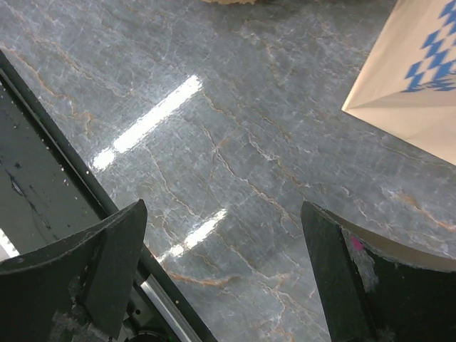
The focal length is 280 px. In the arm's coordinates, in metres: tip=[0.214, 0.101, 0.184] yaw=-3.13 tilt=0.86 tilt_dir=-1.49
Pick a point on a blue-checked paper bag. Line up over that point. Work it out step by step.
Blue-checked paper bag: pixel (414, 78)
Where the gripper would land: (236, 187)
Gap right in the picture: about 0.128 m
Gap up in the picture: about 0.085 m
Picture right, in the arm's axes = (cos(yaw), sin(yaw)) = (cos(-3.13), sin(-3.13)) = (-1.000, -0.012)
Picture up, in the arm's axes = (-sin(yaw), cos(yaw)) = (0.012, -1.000)
Move = gap right * picture right + gap up * picture up = 0.128 * (-1.000, -0.012) + 0.085 * (0.012, -1.000) = (-0.127, -0.087) m
Goal = tip + move = (0.214, 0.101) + (-0.127, -0.087) = (0.087, 0.014) m
Length of the move = sqrt((-0.127)^2 + (-0.087)^2) = 0.154 m
Lined up to begin with (within 0.02 m)? 0.154 >= 0.02, so no
